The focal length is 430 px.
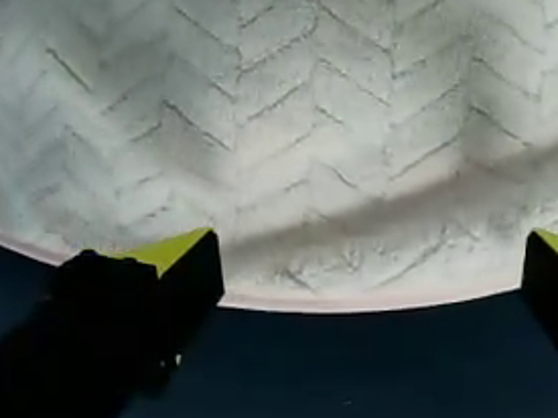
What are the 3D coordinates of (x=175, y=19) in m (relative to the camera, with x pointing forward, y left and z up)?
(0.139, 0.039, 0.064)

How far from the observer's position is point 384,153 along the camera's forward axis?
13.6 centimetres

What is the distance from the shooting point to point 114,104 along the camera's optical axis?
6.02 inches

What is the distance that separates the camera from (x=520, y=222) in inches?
5.02

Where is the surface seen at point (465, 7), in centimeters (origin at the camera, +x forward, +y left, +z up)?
(11.5, -5.9, 6.3)

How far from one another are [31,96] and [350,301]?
0.157 meters

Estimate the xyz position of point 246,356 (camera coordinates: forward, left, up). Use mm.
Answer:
(189, 17, -68)

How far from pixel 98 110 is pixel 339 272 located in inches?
4.30

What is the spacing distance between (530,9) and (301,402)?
0.194 m

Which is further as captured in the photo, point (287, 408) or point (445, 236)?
point (287, 408)

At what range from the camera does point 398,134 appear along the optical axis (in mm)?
133

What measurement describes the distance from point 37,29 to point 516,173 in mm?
201

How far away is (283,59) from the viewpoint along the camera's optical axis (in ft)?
0.440

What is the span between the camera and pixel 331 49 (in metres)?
0.130

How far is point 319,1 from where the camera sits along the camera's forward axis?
0.126m

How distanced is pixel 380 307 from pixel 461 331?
0.047 meters

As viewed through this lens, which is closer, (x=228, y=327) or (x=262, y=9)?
(x=262, y=9)

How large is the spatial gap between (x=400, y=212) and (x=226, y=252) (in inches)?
2.53

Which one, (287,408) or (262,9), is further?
(287,408)

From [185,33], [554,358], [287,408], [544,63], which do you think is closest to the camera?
[544,63]

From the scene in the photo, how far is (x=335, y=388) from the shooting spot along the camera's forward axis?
0.610 ft

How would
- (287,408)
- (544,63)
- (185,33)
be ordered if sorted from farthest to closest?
1. (287,408)
2. (185,33)
3. (544,63)

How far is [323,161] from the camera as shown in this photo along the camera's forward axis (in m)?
0.141
